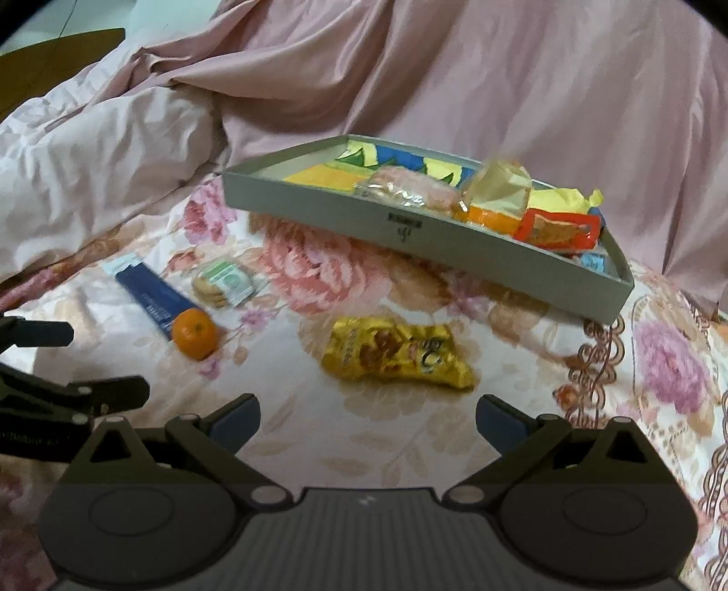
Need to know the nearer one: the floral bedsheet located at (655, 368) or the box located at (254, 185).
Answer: the floral bedsheet
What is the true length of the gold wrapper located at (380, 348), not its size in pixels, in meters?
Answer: 0.093 m
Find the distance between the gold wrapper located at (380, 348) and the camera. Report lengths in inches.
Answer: 9.3 in
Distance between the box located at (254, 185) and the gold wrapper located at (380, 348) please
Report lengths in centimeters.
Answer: 17.0 cm
